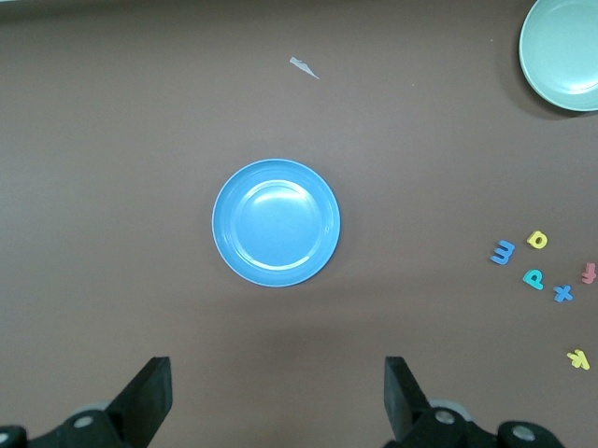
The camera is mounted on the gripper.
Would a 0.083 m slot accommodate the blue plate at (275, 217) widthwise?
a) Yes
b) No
b) No
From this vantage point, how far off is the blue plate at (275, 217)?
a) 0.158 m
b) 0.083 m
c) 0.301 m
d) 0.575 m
d) 0.575 m
